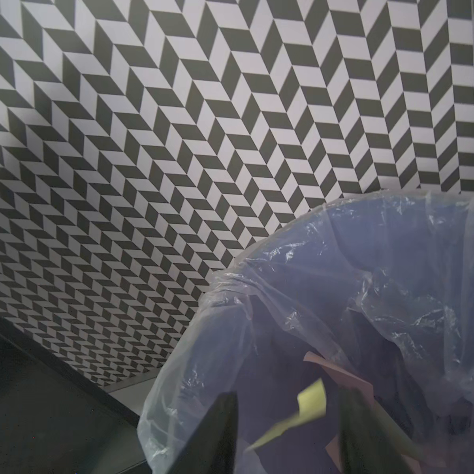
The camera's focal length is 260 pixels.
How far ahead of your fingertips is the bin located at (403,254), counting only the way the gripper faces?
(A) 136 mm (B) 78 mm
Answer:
(A) 136 mm
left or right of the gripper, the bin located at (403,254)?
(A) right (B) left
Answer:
(A) right
